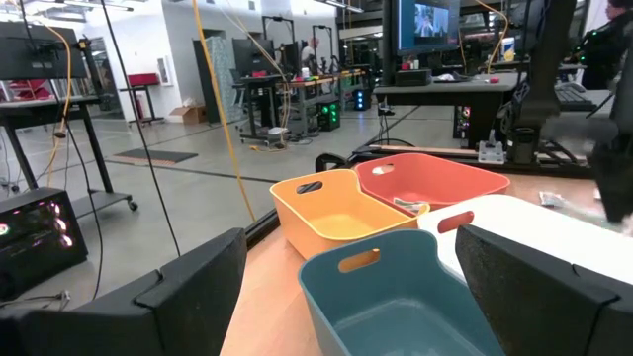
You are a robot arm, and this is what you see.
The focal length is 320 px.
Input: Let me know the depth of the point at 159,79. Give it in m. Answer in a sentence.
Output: It's 4.79 m away.
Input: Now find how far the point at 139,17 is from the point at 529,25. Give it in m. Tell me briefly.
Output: Looks like 5.33 m.
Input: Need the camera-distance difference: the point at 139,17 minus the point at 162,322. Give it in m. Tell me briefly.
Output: Looks like 4.46 m.
